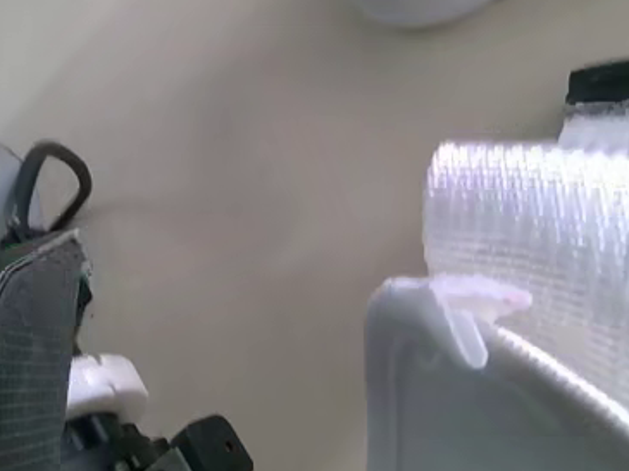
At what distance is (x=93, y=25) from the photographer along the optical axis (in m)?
0.34

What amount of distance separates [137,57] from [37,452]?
0.820 feet

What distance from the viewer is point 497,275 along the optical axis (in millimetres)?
89

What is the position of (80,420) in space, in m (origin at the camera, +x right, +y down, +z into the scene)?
(-0.052, 0.041, 0.148)

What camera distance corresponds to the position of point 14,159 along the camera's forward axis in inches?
7.09

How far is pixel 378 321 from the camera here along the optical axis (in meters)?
0.09

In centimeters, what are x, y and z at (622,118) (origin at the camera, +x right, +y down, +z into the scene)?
(6.5, -2.5, 14.7)

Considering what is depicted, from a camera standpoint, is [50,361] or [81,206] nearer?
[50,361]

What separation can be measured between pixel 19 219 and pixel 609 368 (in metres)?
0.15

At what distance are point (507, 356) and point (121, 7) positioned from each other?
30.6 centimetres

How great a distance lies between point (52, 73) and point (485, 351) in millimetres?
339

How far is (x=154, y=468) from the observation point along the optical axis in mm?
138

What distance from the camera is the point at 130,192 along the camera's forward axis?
0.28 metres

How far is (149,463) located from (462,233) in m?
0.09

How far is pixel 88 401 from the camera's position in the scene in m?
0.15

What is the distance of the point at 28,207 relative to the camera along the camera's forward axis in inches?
6.95

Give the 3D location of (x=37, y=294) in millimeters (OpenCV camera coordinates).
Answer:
(-36, 8, 84)

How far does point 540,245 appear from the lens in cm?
8.4

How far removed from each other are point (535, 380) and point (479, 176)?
3.5 cm
